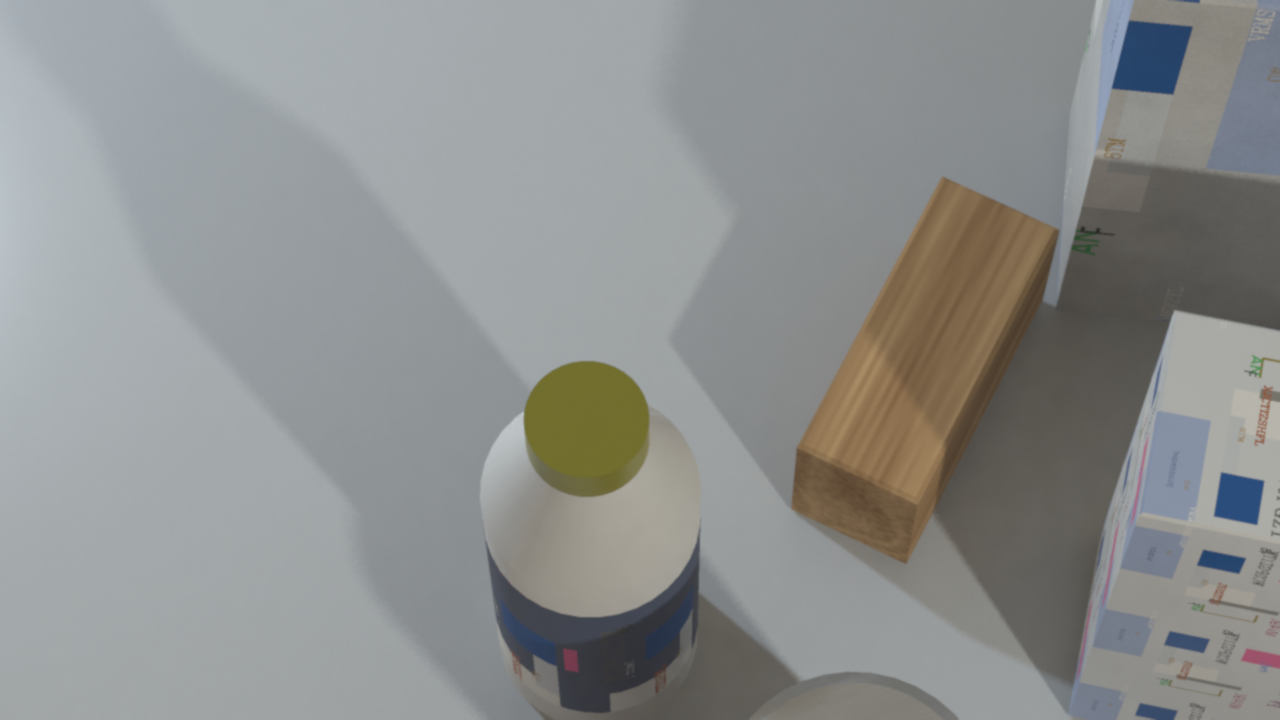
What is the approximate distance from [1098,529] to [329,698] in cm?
22.1

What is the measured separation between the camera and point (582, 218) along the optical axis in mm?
1041

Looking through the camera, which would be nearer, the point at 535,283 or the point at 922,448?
the point at 922,448

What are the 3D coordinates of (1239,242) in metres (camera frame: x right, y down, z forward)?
(0.164, -0.032, 0.972)

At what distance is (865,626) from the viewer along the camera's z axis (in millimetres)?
991

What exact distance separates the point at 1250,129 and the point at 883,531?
0.515 feet

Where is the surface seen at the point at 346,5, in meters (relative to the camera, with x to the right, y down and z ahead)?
(-0.088, -0.107, 1.069)

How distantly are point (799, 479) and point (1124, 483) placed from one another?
98mm

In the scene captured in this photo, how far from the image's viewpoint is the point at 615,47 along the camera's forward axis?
1063mm

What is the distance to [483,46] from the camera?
106.3cm

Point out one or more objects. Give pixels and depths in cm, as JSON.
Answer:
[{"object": "bottle", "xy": [593, 547], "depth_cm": 86.5}]

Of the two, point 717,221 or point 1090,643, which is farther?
point 717,221

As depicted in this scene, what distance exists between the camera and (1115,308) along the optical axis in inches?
40.22

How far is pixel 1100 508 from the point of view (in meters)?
1.00

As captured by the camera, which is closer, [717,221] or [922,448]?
[922,448]

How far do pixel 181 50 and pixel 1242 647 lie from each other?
1.220 feet

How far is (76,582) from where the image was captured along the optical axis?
99.8 centimetres

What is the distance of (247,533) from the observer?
1003 mm
